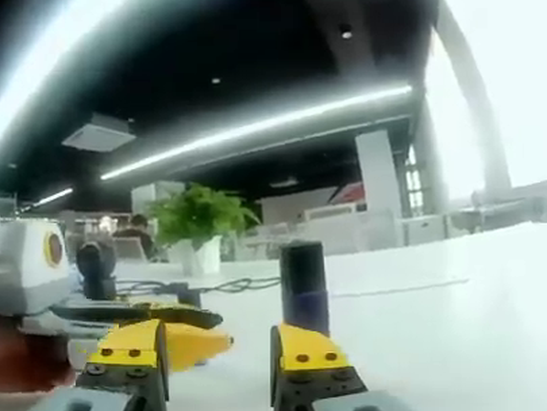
deeper object, the spot at (43, 135) vs the spot at (83, 14): the spot at (43, 135)
the spot at (300, 0) z-depth: 6 feet
deeper object, the spot at (359, 19) vs the spot at (101, 276): the spot at (359, 19)
